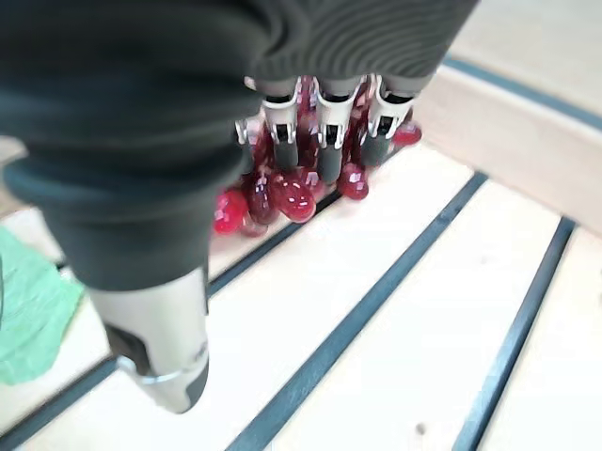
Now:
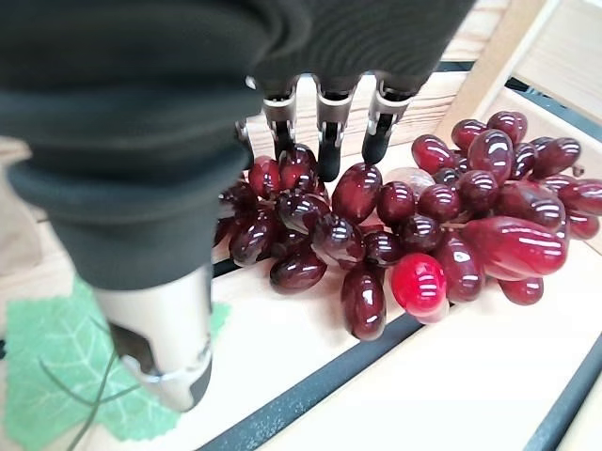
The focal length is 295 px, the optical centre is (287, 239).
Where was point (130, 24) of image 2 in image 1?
on the gripper
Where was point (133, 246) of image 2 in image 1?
on the gripper
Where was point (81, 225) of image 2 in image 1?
on the gripper
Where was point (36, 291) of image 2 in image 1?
out of view
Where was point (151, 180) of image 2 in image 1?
on the gripper
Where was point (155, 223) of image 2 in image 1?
on the gripper
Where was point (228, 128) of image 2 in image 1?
on the gripper
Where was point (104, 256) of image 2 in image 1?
on the gripper
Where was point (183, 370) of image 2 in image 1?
on the gripper
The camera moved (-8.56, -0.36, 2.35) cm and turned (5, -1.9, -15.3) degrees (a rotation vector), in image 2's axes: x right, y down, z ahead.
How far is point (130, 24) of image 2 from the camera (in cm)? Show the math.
Match in image 1: it moves with the camera, so can't triangulate
Depth by eye ≈ 3.8 cm
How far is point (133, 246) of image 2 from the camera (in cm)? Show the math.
Match in image 1: it moves with the camera, so can't triangulate
Depth by eye ≈ 5.3 cm
